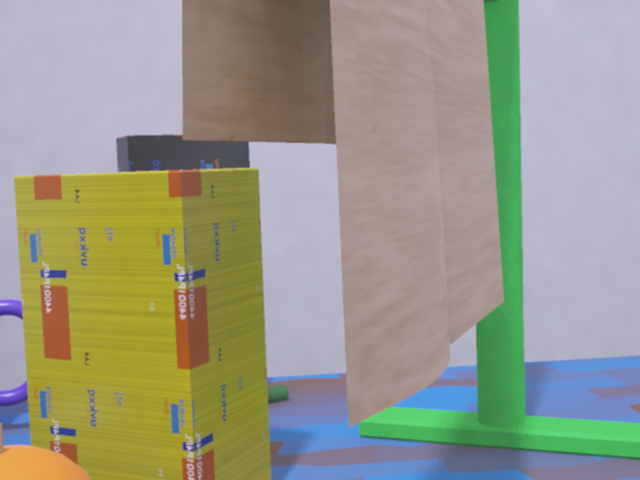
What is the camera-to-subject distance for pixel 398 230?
0.698ft

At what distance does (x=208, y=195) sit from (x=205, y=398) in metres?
0.086

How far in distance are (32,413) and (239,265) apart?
11.5cm

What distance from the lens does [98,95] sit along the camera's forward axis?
3056 millimetres

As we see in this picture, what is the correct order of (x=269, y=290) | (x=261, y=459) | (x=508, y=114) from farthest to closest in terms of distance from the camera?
(x=269, y=290) > (x=508, y=114) > (x=261, y=459)

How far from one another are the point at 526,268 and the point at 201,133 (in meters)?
2.682

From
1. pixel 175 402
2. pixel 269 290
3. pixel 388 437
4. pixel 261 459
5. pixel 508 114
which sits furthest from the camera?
pixel 269 290

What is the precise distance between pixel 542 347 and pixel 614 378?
88.56 inches

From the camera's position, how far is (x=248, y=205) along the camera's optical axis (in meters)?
0.402

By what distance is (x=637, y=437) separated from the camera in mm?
458

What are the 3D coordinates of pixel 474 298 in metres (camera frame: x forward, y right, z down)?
(0.305, 0.054, 0.020)

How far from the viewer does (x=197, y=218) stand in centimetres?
36.3

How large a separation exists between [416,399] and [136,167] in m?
0.242

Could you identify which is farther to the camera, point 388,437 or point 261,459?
point 388,437

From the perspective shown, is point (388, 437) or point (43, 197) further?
point (388, 437)

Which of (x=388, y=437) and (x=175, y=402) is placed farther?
(x=388, y=437)

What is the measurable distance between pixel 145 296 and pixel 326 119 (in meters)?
0.128

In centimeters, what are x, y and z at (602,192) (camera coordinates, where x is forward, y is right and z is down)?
(272.4, 87.9, -14.8)

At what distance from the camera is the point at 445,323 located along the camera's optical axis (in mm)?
248

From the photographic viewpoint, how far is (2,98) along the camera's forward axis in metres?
3.136

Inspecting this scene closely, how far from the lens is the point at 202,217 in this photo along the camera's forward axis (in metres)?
0.366

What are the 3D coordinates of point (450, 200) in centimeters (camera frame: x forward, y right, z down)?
(27.5, 4.1, -1.2)

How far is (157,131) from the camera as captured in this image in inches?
118.95
